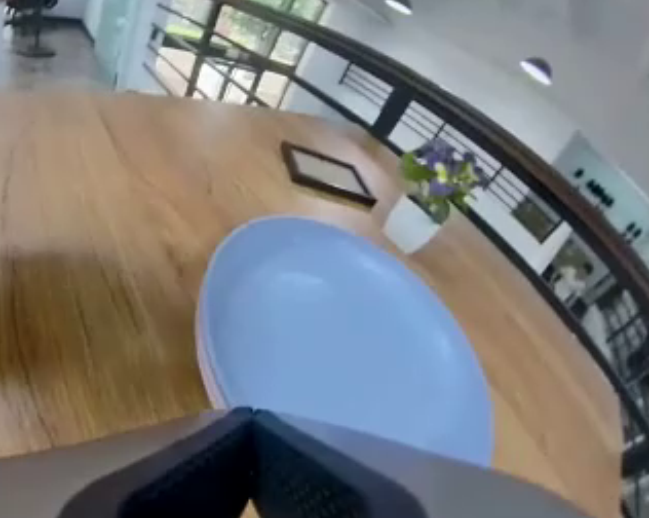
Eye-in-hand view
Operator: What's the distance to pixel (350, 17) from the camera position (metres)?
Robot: 5.601 m
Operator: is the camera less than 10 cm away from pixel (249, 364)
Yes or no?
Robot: no
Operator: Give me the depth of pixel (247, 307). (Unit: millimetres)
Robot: 232 mm
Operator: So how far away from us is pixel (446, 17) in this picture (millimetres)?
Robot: 4753 mm
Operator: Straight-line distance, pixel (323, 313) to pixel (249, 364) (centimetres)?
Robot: 9.1 cm
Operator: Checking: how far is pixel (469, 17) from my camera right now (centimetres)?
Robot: 454.2 cm
